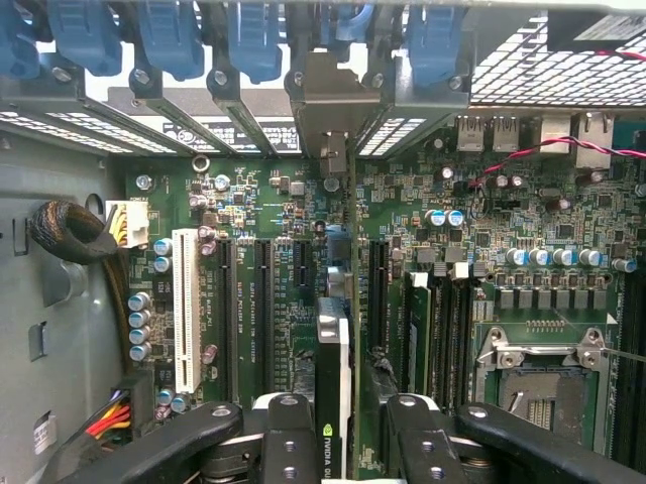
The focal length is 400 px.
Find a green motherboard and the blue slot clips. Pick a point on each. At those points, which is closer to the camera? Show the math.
Green motherboard: at (424, 231), depth ~ 21.6 cm
Blue slot clips: at (252, 36), depth ~ 9.0 cm
Compare the depths: 9.0 < 21.6
Closer: blue slot clips
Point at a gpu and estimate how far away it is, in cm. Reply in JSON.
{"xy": [334, 373], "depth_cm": 12.1}
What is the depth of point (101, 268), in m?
0.203
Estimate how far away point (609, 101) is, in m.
0.171
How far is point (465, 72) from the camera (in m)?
0.103
